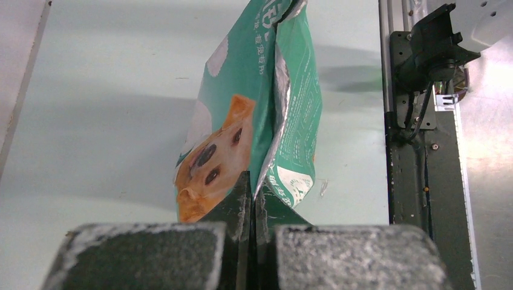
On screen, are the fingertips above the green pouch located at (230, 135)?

No.

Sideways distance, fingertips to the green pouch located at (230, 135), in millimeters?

Left 17 mm.

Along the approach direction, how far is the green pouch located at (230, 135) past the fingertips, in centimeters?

4.5 cm.

